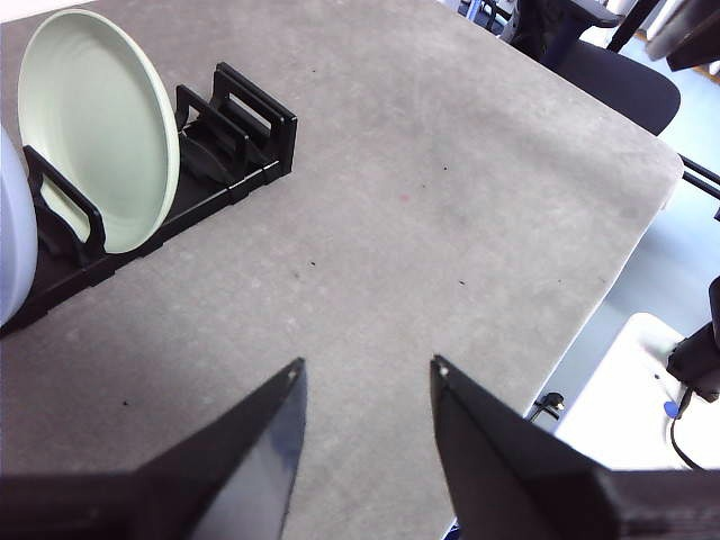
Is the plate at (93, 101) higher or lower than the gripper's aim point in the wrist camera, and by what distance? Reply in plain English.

5.3 cm up in the wrist view.

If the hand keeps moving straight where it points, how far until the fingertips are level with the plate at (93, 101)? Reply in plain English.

Close to 35.5 cm.

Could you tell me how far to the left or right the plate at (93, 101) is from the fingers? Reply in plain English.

Roughly 23.9 cm left.

